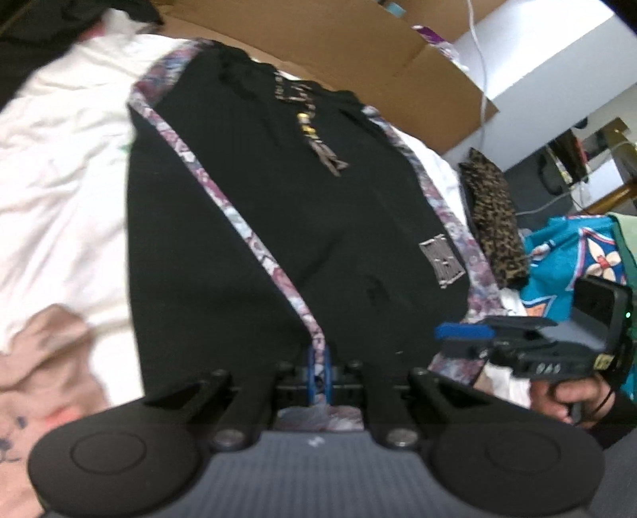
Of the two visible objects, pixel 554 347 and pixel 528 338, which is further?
pixel 528 338

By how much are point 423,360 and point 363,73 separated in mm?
588

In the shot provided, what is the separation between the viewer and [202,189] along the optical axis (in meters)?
0.253

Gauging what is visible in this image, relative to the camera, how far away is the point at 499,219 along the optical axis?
0.535m

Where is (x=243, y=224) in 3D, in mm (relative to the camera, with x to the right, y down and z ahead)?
(-68, -52, 264)

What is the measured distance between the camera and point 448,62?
453mm

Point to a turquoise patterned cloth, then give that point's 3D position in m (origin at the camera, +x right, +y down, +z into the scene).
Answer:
[569, 255], at (0.636, -0.065, 0.534)

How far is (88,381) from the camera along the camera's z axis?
148 millimetres

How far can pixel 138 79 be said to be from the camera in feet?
0.755

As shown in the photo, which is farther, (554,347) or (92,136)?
(92,136)

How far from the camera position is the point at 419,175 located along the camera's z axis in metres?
0.517

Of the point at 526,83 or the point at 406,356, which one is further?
the point at 526,83

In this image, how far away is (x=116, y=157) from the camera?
0.725 feet

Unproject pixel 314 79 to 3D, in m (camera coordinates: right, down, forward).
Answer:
(-0.005, -0.442, 0.538)

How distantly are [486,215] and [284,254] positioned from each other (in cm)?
48.2

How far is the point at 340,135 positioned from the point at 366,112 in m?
0.136

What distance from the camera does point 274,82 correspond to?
0.366 m

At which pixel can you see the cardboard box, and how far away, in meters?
(358, 52), 0.482 meters

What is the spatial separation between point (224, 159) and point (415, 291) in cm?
28.4
